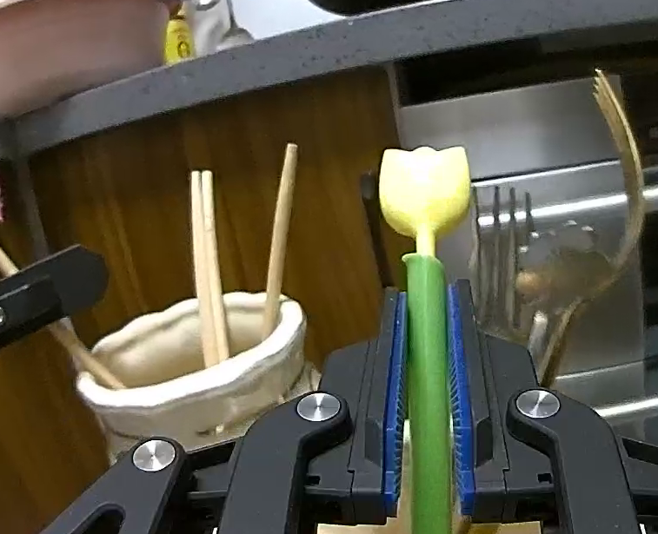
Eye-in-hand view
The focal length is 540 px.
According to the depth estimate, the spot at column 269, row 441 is 8 cm from the camera.
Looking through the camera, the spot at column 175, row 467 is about 7 cm away.
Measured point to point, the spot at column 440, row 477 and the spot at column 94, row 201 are 57 cm apart.
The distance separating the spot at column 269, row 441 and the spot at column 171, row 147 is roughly 50 cm.
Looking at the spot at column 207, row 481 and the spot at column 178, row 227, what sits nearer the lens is the spot at column 207, row 481.
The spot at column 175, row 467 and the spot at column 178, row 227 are 51 cm apart.
